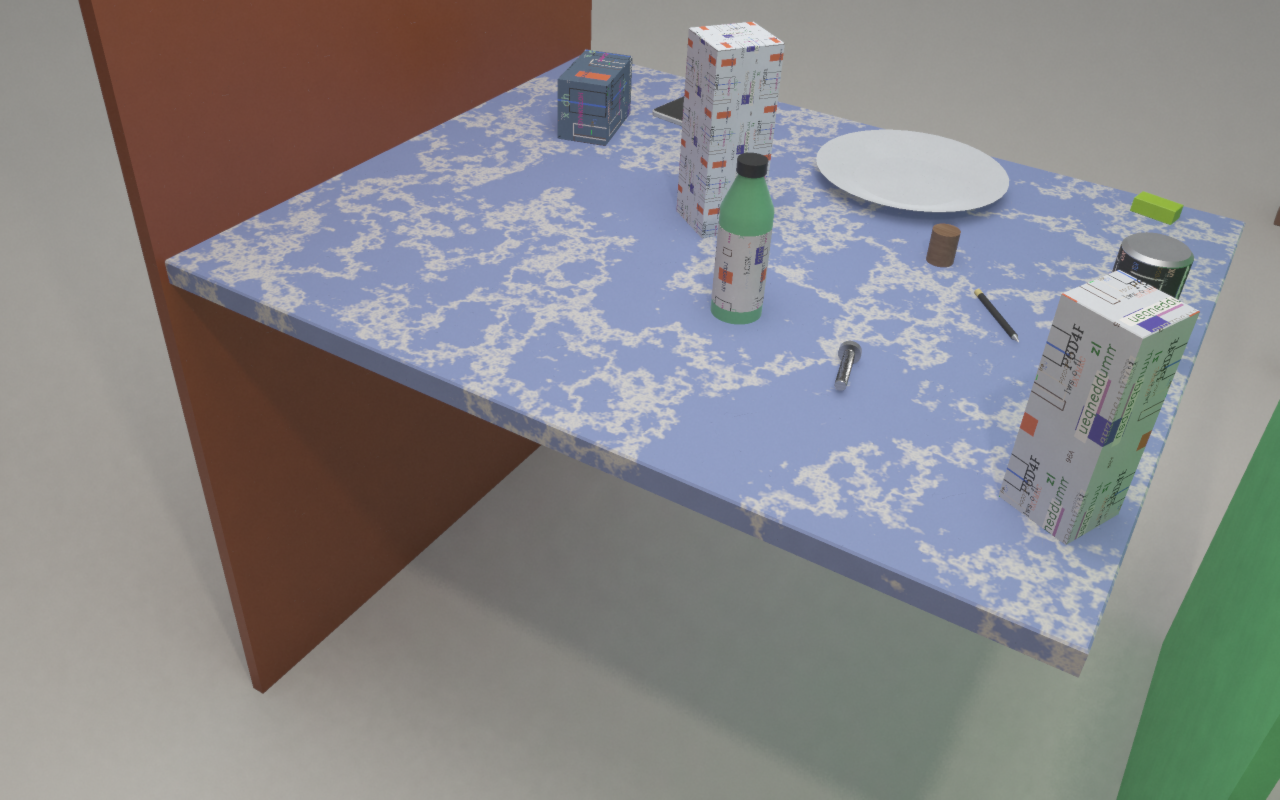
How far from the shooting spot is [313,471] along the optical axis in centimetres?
154.6

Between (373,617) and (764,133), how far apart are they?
98.9cm

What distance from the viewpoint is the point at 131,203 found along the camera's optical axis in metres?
1.161

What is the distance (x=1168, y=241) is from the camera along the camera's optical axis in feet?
3.523

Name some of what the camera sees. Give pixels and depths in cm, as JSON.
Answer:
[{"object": "box", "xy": [724, 114], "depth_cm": 120.9}, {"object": "cylinder", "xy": [943, 245], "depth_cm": 124.7}]

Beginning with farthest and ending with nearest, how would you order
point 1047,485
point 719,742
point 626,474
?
1. point 719,742
2. point 626,474
3. point 1047,485

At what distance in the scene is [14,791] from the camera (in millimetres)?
1479

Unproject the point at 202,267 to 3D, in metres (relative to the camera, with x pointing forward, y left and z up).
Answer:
(1.194, 0.470, 0.142)

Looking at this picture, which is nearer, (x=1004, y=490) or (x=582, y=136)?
(x=1004, y=490)

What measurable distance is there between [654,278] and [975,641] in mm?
911

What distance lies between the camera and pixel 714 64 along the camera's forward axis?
3.852 feet

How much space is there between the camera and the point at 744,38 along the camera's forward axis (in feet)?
3.912

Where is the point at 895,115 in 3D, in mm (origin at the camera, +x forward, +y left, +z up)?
(3503, -806, 897)

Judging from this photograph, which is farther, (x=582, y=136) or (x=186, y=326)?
(x=582, y=136)

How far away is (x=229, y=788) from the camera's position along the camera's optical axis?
1496mm

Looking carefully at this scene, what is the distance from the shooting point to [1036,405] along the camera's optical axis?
2.888 feet

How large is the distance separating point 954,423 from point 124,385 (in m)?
1.765

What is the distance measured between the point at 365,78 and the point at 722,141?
0.466 metres
